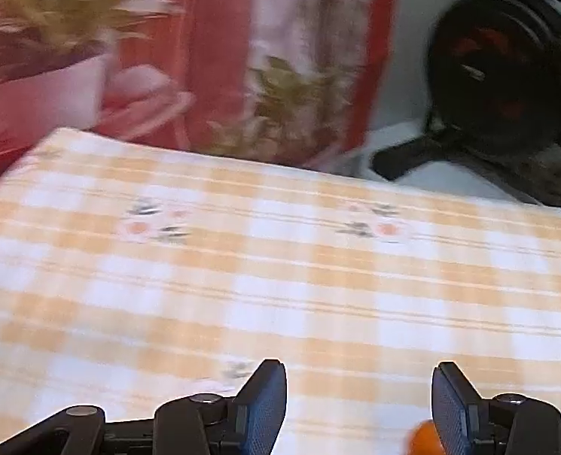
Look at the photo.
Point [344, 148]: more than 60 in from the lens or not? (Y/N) N.
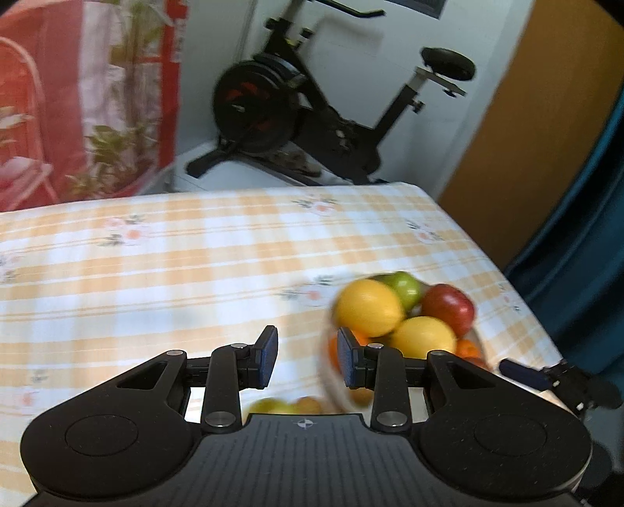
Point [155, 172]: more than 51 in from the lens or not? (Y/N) N.
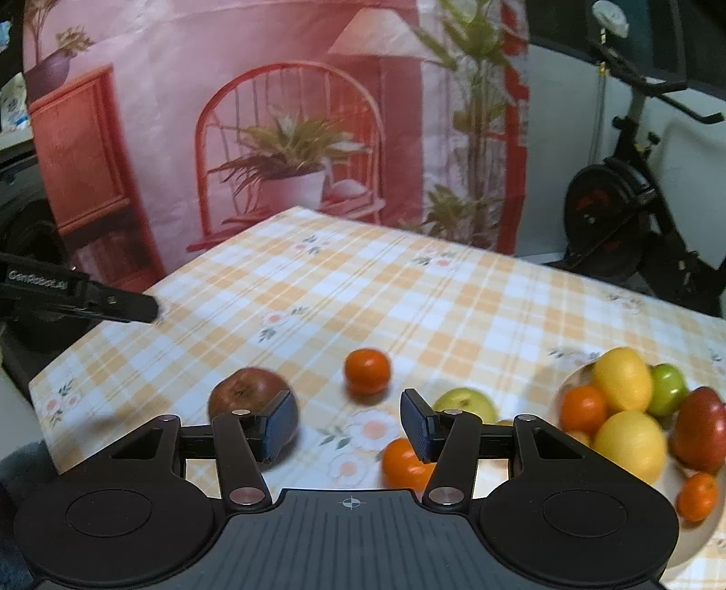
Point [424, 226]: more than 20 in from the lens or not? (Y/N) Y.
